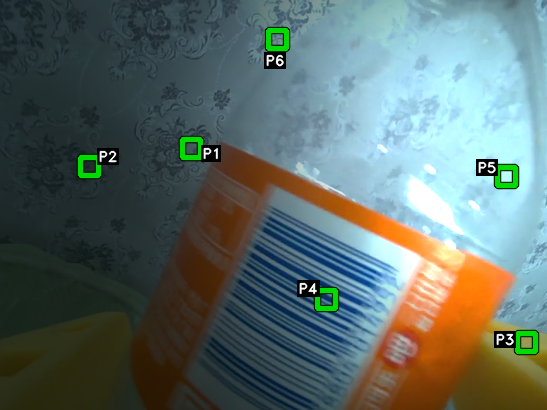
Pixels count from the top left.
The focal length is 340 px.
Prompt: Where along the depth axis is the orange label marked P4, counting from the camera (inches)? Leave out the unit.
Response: 2.6

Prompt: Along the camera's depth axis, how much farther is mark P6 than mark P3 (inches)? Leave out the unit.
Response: 5.6

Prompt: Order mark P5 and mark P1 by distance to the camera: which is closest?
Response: mark P1

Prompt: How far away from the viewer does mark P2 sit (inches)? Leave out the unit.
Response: 9.3

